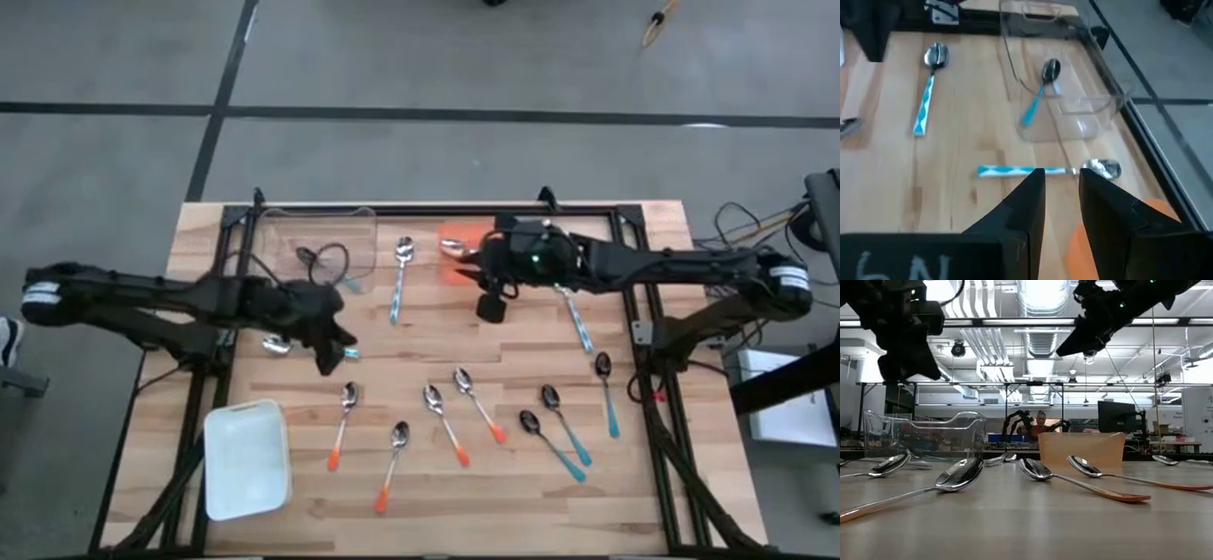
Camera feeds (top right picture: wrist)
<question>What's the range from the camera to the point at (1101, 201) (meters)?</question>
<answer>0.08</answer>
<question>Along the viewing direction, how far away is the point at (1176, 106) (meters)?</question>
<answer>1.89</answer>
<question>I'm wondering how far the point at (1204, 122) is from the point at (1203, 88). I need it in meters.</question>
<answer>0.48</answer>
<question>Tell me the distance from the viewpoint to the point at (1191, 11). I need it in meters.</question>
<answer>2.80</answer>
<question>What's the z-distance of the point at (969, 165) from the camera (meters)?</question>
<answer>0.35</answer>
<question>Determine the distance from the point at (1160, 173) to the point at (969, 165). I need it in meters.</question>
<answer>0.29</answer>
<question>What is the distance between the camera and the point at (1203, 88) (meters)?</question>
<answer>2.10</answer>
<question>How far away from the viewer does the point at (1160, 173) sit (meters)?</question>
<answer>0.38</answer>
